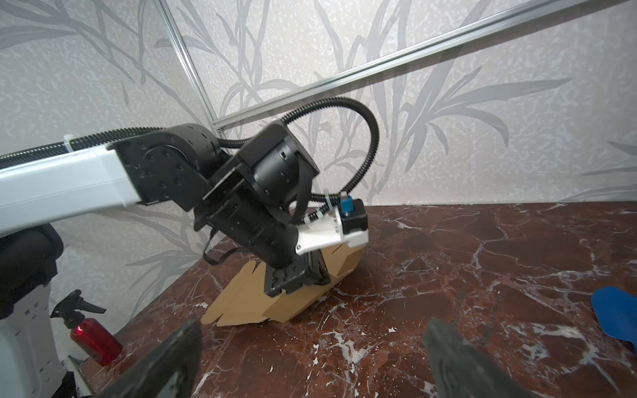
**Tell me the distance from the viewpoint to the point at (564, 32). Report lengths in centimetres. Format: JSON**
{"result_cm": 42.7}

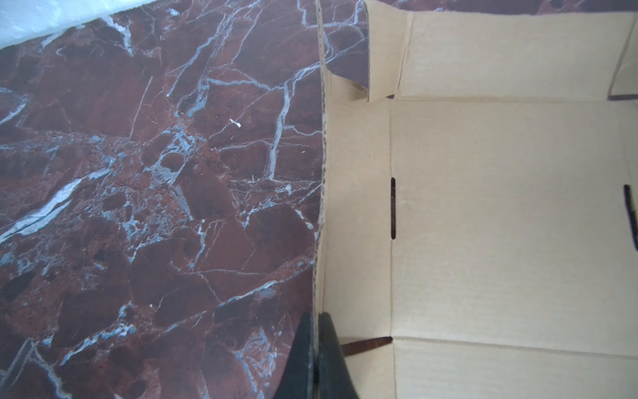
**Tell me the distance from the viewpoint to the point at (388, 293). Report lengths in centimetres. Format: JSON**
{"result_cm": 14.3}

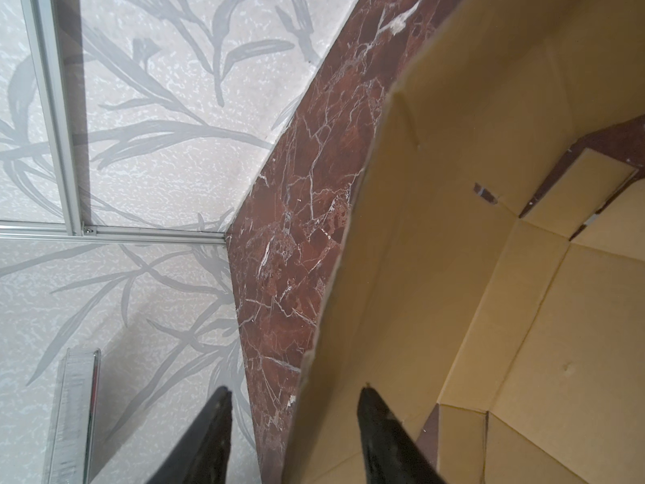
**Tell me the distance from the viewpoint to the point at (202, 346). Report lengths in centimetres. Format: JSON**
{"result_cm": 73.7}

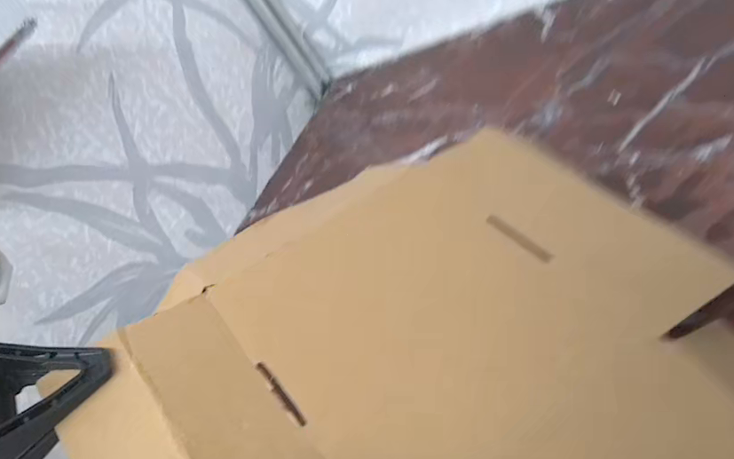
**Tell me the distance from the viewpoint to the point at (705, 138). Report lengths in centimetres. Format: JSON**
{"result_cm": 45.9}

